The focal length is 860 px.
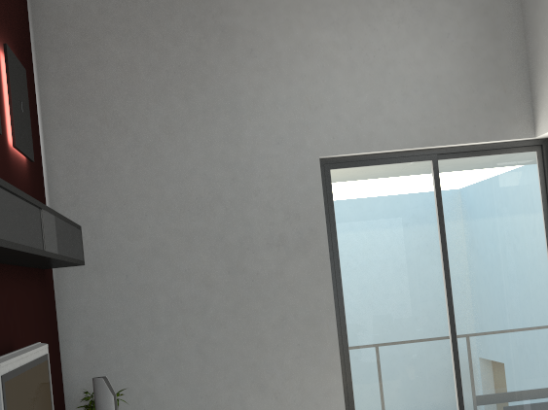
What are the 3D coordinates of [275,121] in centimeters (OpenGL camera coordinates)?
(1, 68, -717)

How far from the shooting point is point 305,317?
23.1 ft

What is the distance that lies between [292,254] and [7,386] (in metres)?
3.54

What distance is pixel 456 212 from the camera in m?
7.39

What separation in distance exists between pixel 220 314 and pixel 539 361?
2.76 meters

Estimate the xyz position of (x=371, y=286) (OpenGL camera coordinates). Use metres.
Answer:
(0.81, -0.68, -7.23)

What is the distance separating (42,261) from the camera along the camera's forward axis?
524cm

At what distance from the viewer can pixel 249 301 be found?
7.01m

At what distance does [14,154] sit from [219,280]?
6.71 ft

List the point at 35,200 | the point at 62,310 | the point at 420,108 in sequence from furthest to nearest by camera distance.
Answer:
the point at 420,108 > the point at 62,310 > the point at 35,200

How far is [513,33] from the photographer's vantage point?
7.46 m

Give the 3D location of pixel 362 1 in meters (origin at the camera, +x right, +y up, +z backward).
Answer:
(0.74, 1.70, -7.35)

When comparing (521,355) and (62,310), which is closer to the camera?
(62,310)

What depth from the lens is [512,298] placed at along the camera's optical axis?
737 centimetres

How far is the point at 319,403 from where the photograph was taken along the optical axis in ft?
22.9

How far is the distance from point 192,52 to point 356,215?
1.91 metres

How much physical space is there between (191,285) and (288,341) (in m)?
0.92

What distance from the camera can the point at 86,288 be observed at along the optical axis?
6.89 m

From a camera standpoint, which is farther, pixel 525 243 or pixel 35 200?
pixel 525 243

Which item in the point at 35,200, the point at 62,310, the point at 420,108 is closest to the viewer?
the point at 35,200

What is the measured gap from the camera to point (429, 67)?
7.36 metres

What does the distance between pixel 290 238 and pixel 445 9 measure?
7.68ft
